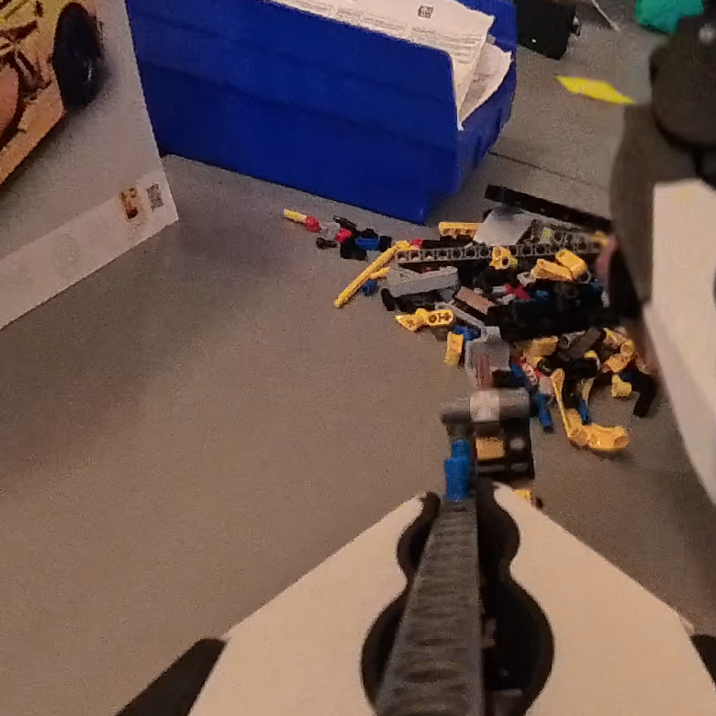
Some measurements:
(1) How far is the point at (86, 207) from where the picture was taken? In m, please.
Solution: approx. 0.43 meters
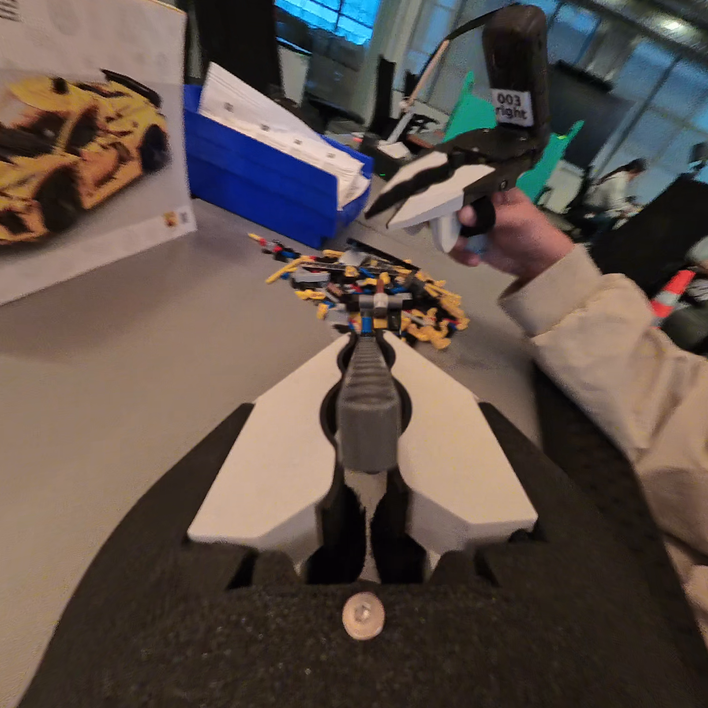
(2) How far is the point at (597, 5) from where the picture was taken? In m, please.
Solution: approx. 4.52 meters
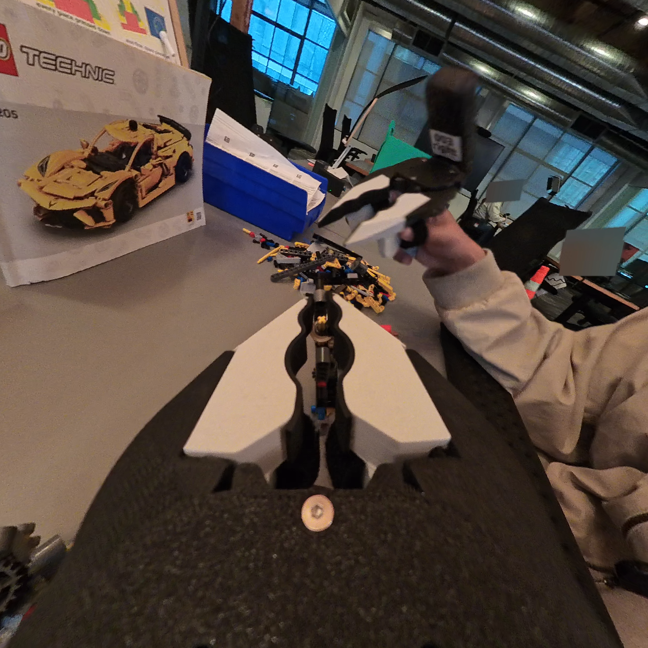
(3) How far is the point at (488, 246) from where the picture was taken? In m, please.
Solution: approx. 1.38 meters
